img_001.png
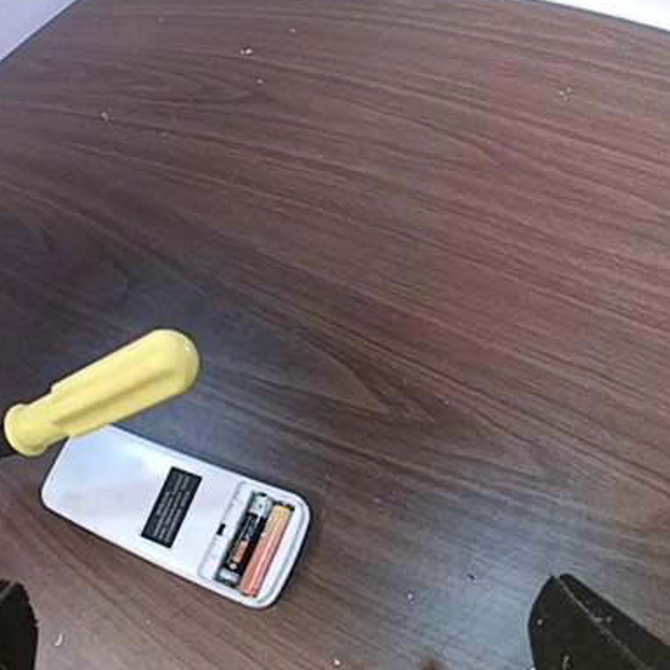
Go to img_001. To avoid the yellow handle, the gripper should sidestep right.
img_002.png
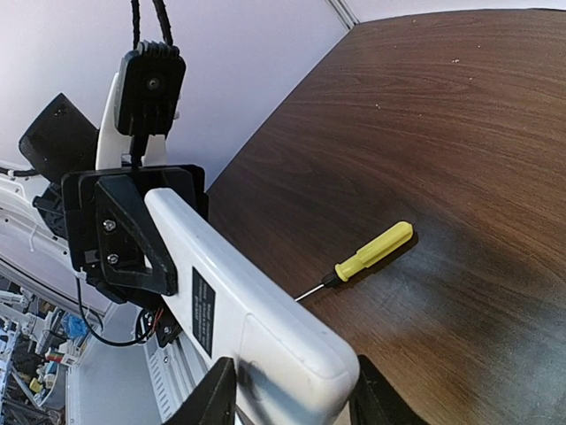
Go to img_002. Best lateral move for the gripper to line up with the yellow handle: right.
